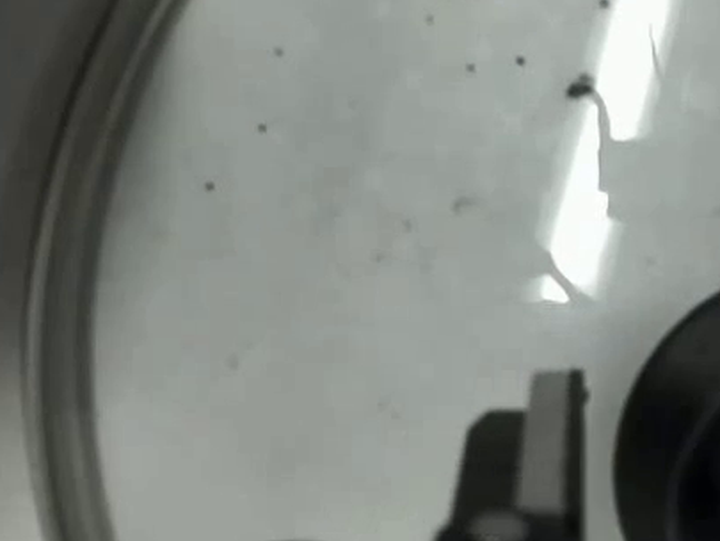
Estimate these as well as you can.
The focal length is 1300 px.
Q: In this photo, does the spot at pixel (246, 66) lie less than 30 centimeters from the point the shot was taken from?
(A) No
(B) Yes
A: (B)
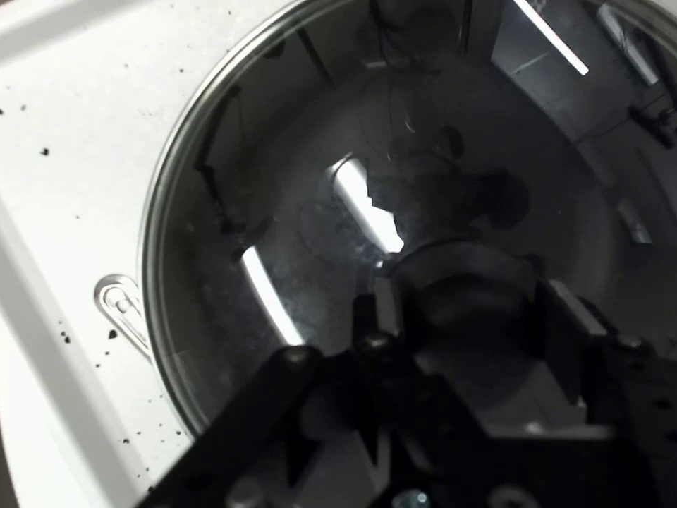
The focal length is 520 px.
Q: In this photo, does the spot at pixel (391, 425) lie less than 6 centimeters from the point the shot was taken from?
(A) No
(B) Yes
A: (A)
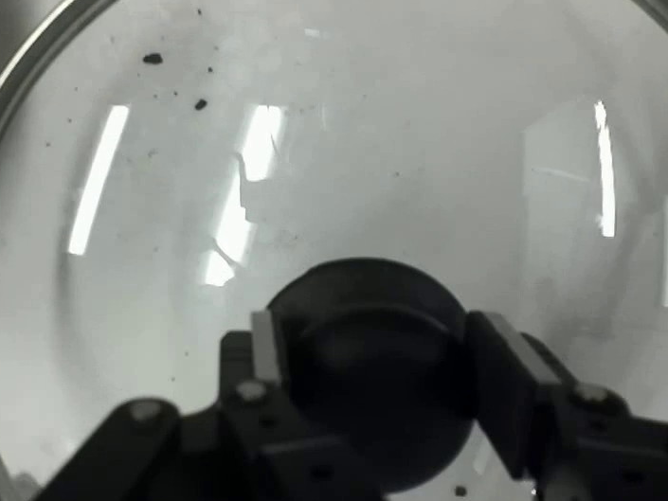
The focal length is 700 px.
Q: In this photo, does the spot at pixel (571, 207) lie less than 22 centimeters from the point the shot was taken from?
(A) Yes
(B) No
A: (B)
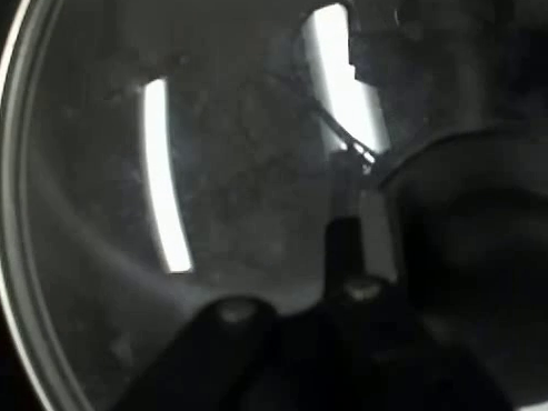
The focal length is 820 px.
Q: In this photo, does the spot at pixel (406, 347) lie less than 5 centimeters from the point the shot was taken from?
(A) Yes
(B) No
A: (B)
